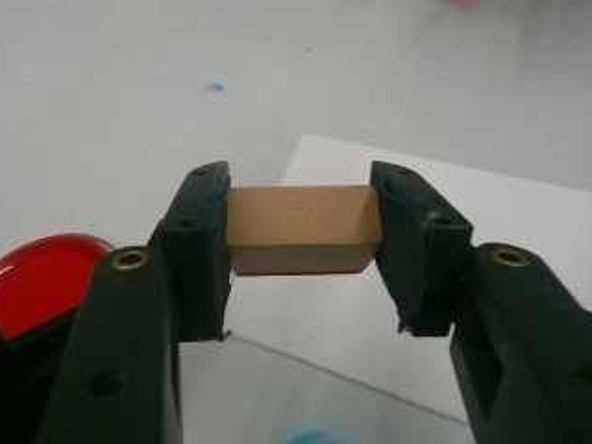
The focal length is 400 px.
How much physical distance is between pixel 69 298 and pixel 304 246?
12.6cm

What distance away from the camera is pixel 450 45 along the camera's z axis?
22.9 centimetres

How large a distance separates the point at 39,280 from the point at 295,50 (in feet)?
0.603

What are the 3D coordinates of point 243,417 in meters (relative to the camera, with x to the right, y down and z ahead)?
(-0.020, 0.072, 0.147)

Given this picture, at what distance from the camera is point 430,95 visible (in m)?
0.212

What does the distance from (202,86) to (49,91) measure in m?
0.103

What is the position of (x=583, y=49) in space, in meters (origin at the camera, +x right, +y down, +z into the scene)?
(0.152, -0.091, 0.217)

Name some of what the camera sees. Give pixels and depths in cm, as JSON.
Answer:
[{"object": "small rectangular wooden stamp block", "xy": [300, 228], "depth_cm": 8.5}]

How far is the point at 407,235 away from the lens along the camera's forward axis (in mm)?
78

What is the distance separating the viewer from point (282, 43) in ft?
0.805

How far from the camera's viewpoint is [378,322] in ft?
0.520

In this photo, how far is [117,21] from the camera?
0.276m

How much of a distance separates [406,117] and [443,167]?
35mm

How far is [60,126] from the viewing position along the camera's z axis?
9.11 inches

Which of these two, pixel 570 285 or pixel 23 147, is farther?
pixel 23 147

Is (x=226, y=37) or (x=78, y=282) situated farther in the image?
(x=226, y=37)

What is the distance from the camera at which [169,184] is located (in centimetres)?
20.2

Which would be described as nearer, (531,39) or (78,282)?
(78,282)
